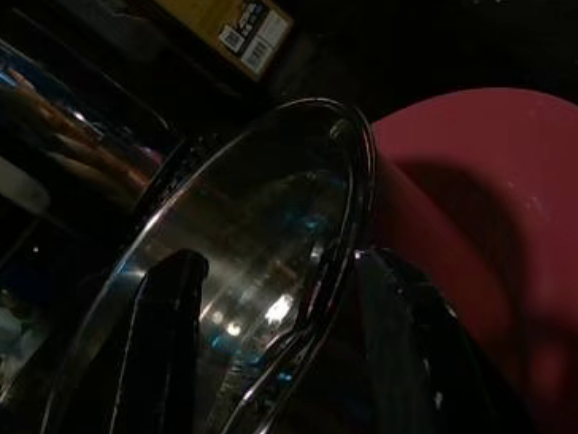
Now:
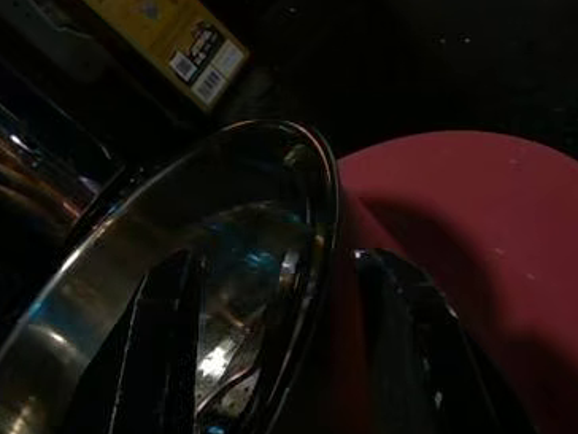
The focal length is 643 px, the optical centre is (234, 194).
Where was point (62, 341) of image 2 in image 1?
hidden
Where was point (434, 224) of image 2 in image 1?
[465, 172]
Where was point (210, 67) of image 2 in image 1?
[257, 38]
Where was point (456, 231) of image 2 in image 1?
[484, 177]
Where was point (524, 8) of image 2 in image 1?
out of view
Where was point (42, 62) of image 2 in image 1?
[104, 47]
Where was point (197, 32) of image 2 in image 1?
[243, 5]
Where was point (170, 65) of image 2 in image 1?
[220, 39]
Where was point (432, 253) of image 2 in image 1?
[464, 197]
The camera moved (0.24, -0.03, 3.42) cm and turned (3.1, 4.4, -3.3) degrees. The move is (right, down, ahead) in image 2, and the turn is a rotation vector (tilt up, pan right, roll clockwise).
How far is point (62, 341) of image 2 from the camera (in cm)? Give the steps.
Same point in image 1: hidden, so can't triangulate
Estimated depth ≈ 19.8 cm
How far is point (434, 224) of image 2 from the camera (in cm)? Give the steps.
Same point in image 1: (465, 172)
Lens distortion: small
Corrected for the turn = (465, 172) rotated by (-3.1, -4.4, 3.3) degrees = (411, 219)
Disparity in x = 411 − 434 = -23 px
Pixels from centre = 411 − 234 = 177 px
Depth = (focal length × move right − pixels from centre × move ahead) ÷ disparity = (643 × 0.24 − 177 × 3.42) ÷ (-23) = (154.32 − 605.34) ÷ (-23) = -451.02 ÷ (-23) = 19.6 cm
